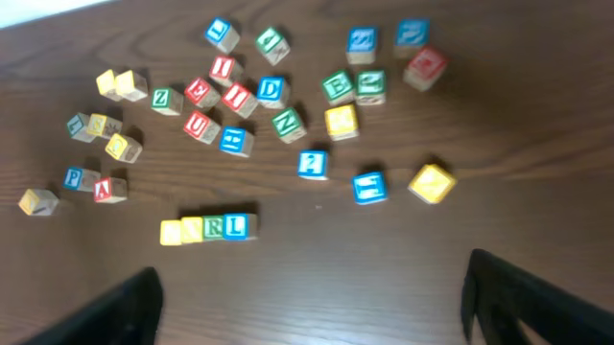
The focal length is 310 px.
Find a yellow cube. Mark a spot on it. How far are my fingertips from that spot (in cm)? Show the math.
Where the fingertips would meet: at (303, 285), depth ~ 9.5 cm
Yellow cube: at (434, 182), depth ~ 32.0 cm
Forward = object depth - fingertip depth = 32.0 - 9.5 = 22.5 cm
Right of the fingertips ~ 13.4 cm
Down from the fingertips ~ -2.3 cm
Total distance = sqrt(forward**2 + right**2 + down**2) = sqrt(22.5**2 + 13.4**2 + (-2.3)**2) = 26.3 cm
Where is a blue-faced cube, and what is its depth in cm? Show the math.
Position in the image: (369, 191)
Edges: (354, 191), (385, 185)
Apparent size = sqrt((385 - 354)**2 + (191 - 185)**2) = 32 px
Physical size ~ 3.4 cm
Distance from the camera = focal length * physical size / apparent size = 310 * 3.4 / 32 = 32.9 cm
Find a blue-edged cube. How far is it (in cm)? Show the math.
Position in the image: (312, 158)
Edges: (298, 165), (326, 165)
Apparent size = 326 - 298 = 28 px
Physical size ~ 3.2 cm
Distance from the camera = focal length * physical size / apparent size = 310 * 3.2 / 28 = 35.4 cm
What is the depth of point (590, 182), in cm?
31.1
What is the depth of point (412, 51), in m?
0.360
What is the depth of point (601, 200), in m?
0.306
